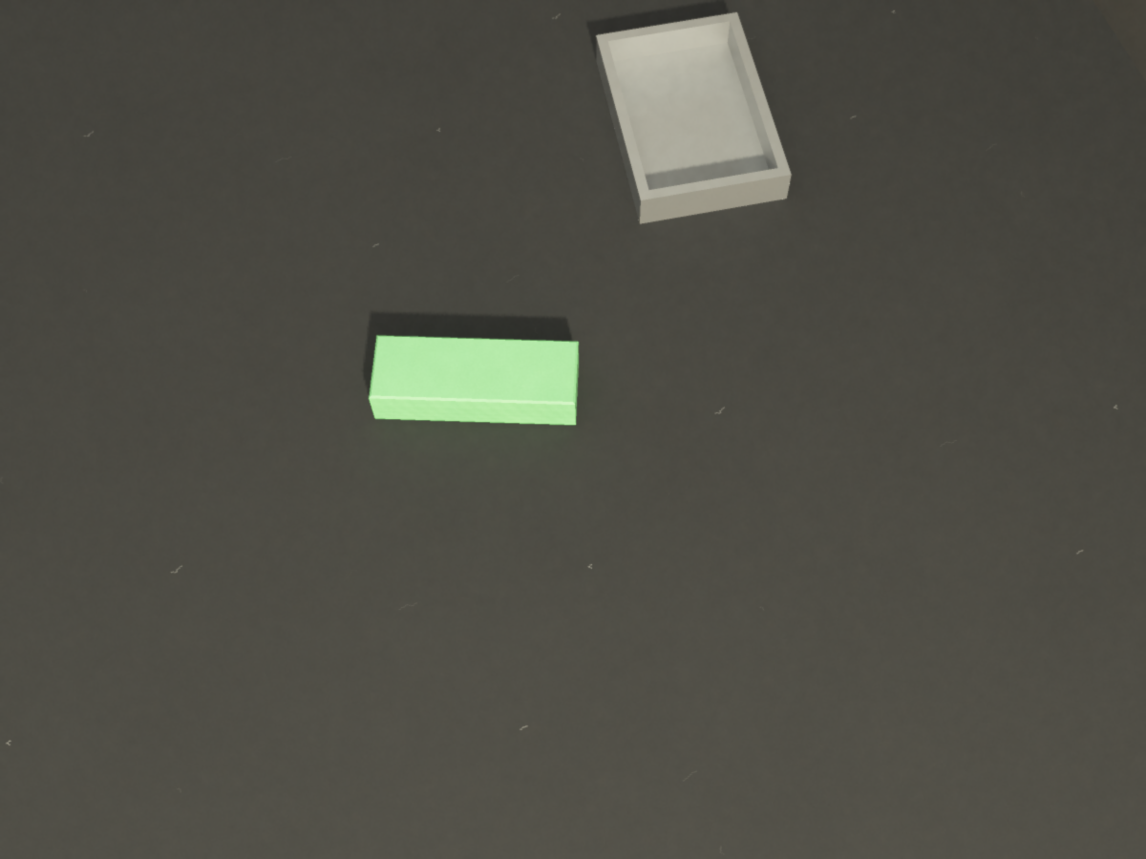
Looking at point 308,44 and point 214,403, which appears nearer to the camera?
point 214,403

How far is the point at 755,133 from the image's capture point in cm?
62.5

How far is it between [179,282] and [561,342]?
169 millimetres

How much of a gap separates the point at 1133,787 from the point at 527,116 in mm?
371

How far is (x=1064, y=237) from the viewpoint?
60.0 centimetres

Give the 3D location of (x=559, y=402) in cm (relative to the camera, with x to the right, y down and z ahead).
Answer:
(-0.5, -1.1, 54.7)

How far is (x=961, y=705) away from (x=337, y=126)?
1.191ft

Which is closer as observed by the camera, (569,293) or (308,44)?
(569,293)

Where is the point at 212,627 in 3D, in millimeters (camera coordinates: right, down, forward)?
(-135, 74, 527)

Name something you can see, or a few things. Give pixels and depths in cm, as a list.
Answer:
- block (475, 380): 55.2 cm

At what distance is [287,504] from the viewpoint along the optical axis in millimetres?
550

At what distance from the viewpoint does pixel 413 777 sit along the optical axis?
50.0 centimetres

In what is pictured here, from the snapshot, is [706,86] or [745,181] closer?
[745,181]

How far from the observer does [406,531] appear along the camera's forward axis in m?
0.544

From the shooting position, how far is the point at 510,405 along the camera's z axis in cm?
55.0

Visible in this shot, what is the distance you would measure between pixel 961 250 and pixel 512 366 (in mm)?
200

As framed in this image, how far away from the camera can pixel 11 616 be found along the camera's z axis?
530 millimetres

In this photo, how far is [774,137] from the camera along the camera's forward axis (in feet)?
1.989
